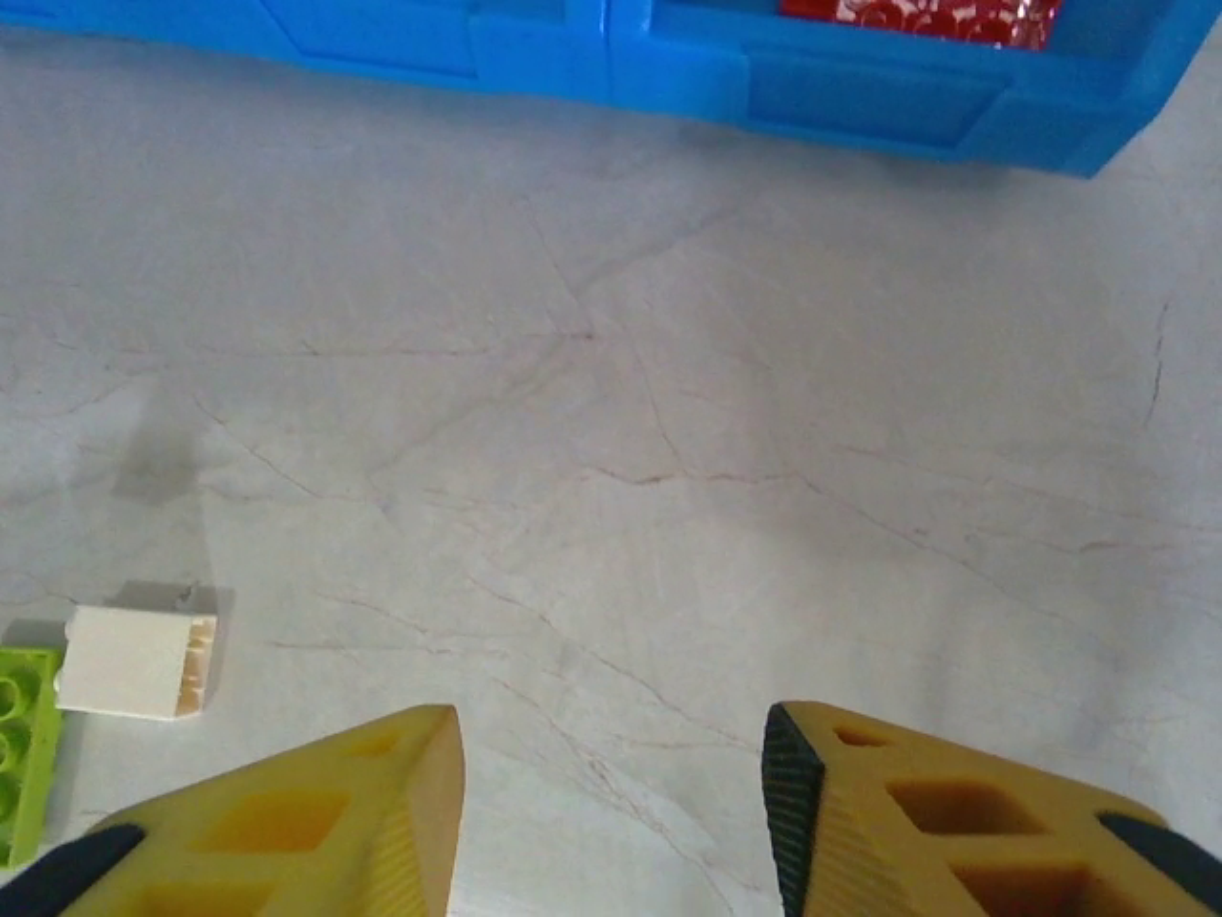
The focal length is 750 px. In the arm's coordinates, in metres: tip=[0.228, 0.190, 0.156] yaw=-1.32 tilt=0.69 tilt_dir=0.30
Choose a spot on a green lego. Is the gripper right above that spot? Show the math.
Green lego: pixel (31, 721)
Spot straight below the gripper: (633, 681)
Error right in the image ≈ -0.189 m
Error up in the image ≈ -0.009 m
Image right, in the arm's axes = (cos(yaw), sin(yaw)) = (cos(-1.32), sin(-1.32)) = (0.248, -0.969)
Image up, in the arm's axes = (-sin(yaw), cos(yaw)) = (0.969, 0.248)
Move = error right · image right + error up · image up = -0.189 · (0.248, -0.969) + (-0.009) · (0.969, 0.248) = (-0.056, 0.181) m
Target = tip + move = (0.228, 0.190) + (-0.056, 0.181) = (0.172, 0.371) m
Length of the move = √((-0.056)² + 0.181²) = 0.189 m
Lined up (within 0.02 m)? 0.189 ≥ 0.02, so no
